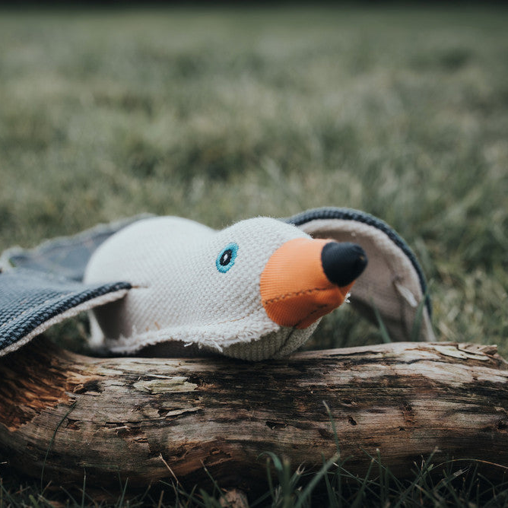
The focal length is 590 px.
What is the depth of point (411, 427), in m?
0.271
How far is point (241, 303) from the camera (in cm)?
26.4
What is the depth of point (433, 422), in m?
0.272
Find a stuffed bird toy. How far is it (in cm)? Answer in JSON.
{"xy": [153, 300], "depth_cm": 31.5}
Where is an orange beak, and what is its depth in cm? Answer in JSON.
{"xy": [309, 280], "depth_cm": 24.0}
